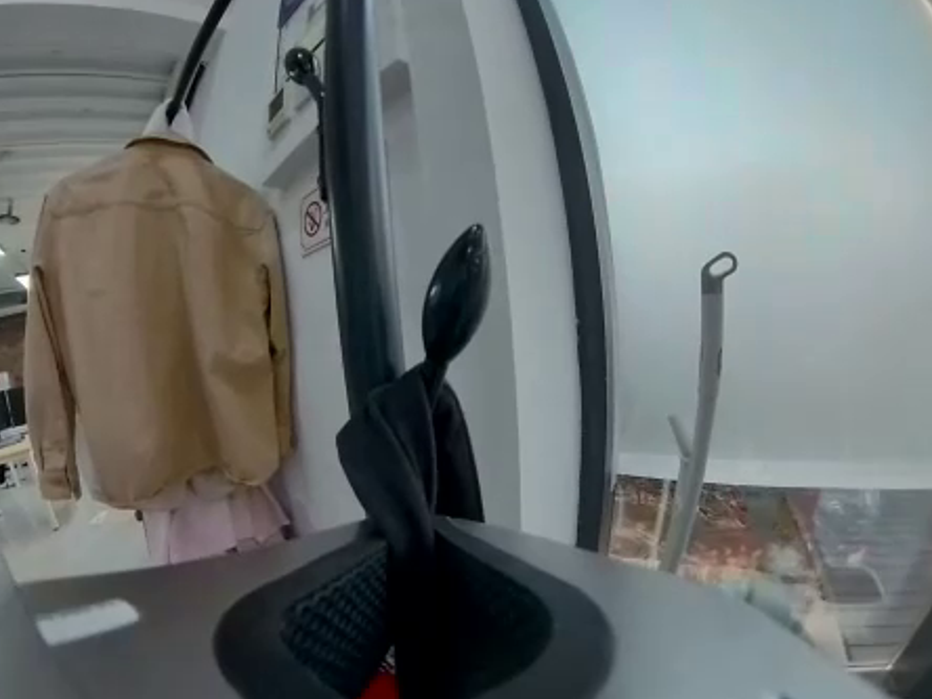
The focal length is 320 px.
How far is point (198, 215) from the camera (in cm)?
52.9
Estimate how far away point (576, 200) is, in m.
0.459
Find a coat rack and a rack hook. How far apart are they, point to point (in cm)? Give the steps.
Coat rack: at (355, 150), depth ≈ 11.8 cm
Rack hook: at (456, 301), depth ≈ 10.8 cm
Gap in the image plane ≈ 8.0 cm
Depth gap = 11.8 − 10.8 = 1.0 cm
Distance = √(gap in the image plane² + depth gap²) = √(8.0² + 1.0²) = 8.1 cm
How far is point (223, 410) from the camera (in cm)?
55.9
